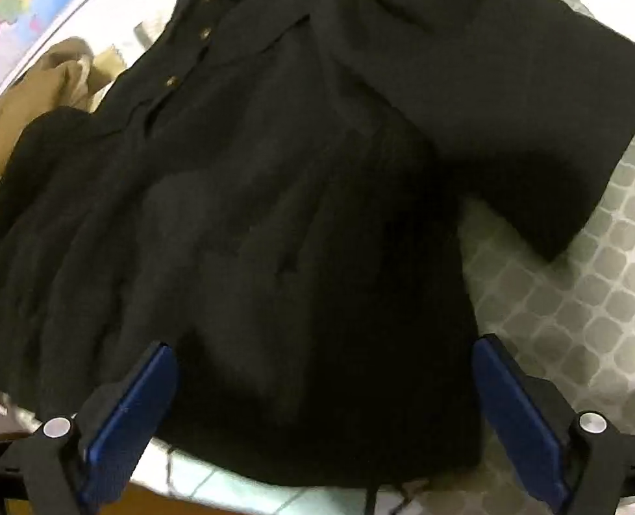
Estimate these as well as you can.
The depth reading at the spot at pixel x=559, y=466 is 2.3 inches.
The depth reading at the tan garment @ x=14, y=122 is 16.3 inches.
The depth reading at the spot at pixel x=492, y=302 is 4.8 inches.
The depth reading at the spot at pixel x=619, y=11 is 15.2 inches.
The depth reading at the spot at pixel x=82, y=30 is 19.5 inches.
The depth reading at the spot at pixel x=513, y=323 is 4.5 inches.
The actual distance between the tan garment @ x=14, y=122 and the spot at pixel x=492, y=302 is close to 23.5 inches.
